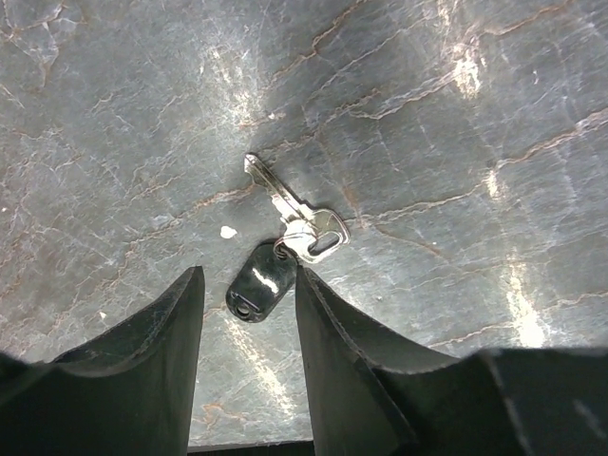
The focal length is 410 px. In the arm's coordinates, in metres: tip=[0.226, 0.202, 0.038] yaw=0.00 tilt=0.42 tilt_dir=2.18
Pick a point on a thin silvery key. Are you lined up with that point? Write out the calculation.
Thin silvery key: pixel (316, 233)
Going straight down, the gripper lands at: (265, 236)
Offset right in the picture ~ 0.021 m
Offset up in the picture ~ 0.005 m
Picture right, in the arm's axes = (cos(yaw), sin(yaw)) = (cos(0.00), sin(0.00)) = (1.000, 0.000)
Picture up, in the arm's axes = (-sin(yaw), cos(yaw)) = (0.000, 1.000)
Move = offset right * picture right + offset up * picture up = 0.021 * (1.000, 0.000) + 0.005 * (0.000, 1.000) = (0.021, 0.005) m
Target = tip + move = (0.226, 0.202) + (0.021, 0.005) = (0.247, 0.207) m
Length of the move = sqrt(0.021**2 + 0.005**2) = 0.022 m
Lined up (within 0.02 m)? 0.022 >= 0.02, so no
